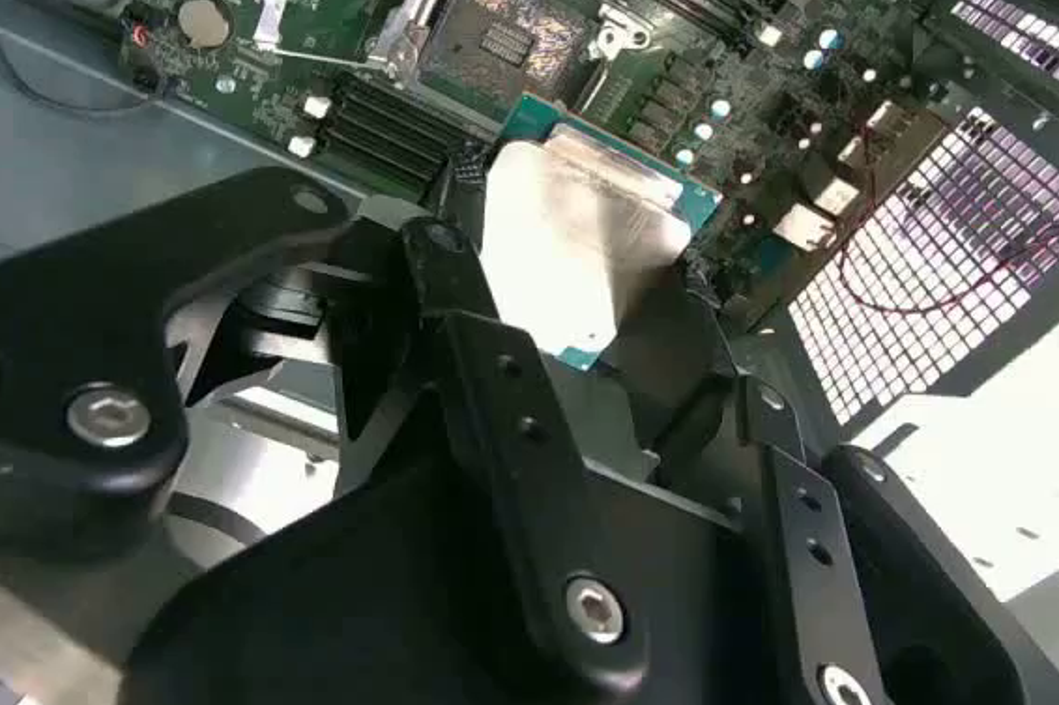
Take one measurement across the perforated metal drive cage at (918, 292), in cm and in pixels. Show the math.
Physical size ~ 11.1 cm
Opposite edges: (826, 395), (1039, 157)
Size in pixels = sqrt((1039 - 826)**2 + (395 - 157)**2) = 319 px
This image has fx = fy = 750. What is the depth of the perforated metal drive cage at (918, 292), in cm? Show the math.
Distance from the camera = focal length * physical size / size in pixels = 750 * 11.1 / 319 = 26.1 cm
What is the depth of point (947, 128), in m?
0.287
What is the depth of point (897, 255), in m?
0.286
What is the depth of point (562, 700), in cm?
5.7
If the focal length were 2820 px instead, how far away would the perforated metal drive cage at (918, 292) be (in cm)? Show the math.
Distance from the camera = focal length * physical size / size in pixels = 2820 * 11.1 / 319 = 98.1 cm
